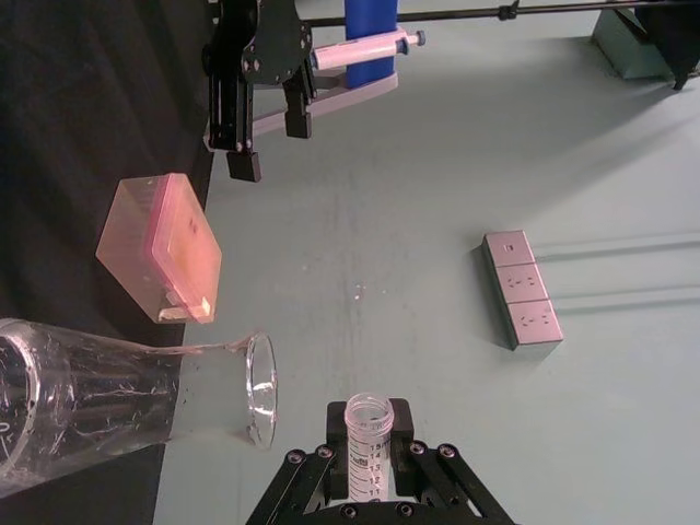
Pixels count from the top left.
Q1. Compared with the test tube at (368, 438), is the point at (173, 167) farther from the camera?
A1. yes

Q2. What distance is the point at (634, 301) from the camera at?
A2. I'd say 84.5cm.

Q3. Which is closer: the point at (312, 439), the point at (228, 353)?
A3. The point at (228, 353) is the nearer one.

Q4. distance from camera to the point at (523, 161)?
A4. Estimated at 106.6cm.

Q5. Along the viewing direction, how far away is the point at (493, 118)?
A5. 115.4cm.

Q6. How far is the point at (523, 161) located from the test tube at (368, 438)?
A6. Approximately 106.3cm.

